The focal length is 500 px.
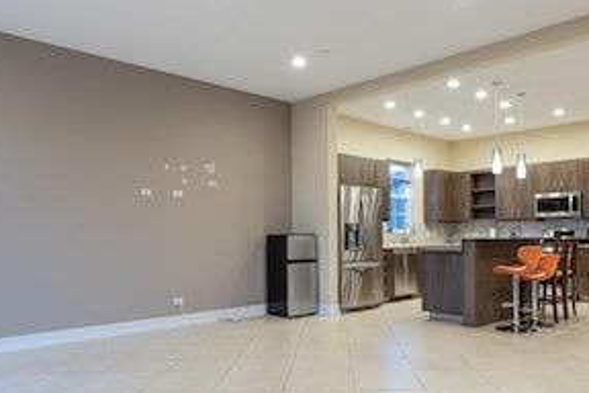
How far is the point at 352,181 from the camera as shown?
25.9 feet

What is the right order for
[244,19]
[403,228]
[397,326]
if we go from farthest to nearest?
1. [403,228]
2. [397,326]
3. [244,19]

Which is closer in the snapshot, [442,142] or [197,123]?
[197,123]

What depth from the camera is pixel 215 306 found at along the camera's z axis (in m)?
6.74

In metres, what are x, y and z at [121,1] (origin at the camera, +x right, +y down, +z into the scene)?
(-1.47, -1.69, 4.70)

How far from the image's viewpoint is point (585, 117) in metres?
8.12

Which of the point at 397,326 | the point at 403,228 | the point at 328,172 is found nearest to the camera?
the point at 397,326

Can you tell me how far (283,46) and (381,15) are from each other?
4.11ft

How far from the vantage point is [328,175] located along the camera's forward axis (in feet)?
23.3

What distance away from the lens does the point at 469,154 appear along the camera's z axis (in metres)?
10.2

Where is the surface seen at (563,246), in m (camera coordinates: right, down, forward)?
(3.64, 0.68, 6.26)

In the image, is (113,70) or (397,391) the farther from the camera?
(113,70)

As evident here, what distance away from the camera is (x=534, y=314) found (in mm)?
5673

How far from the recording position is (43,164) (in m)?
5.60

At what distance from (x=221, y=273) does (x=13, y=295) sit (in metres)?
2.43

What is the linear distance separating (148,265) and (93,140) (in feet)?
5.14

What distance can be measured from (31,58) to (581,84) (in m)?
6.64

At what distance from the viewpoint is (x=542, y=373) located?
3763 mm

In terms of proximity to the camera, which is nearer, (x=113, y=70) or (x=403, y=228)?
(x=113, y=70)

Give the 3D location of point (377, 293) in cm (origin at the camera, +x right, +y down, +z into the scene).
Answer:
(137, 157, 770)

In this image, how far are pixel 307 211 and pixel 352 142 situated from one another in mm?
1927

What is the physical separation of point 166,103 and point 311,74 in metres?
1.87

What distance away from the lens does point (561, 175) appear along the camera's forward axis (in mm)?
8318
